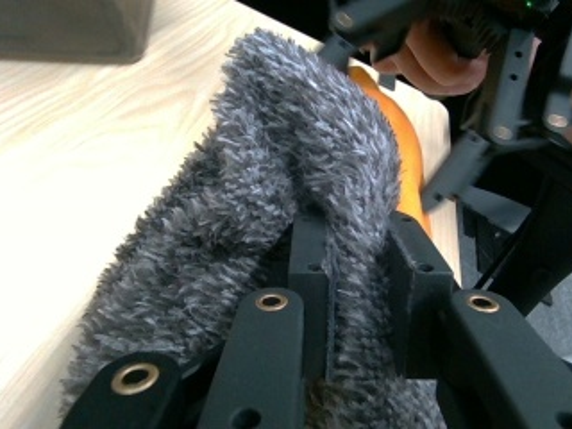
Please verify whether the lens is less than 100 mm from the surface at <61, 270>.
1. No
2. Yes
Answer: 1
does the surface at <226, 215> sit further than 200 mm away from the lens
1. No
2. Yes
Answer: 1
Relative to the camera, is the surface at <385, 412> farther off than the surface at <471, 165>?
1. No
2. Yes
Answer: 1
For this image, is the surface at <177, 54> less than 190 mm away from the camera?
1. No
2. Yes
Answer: 1
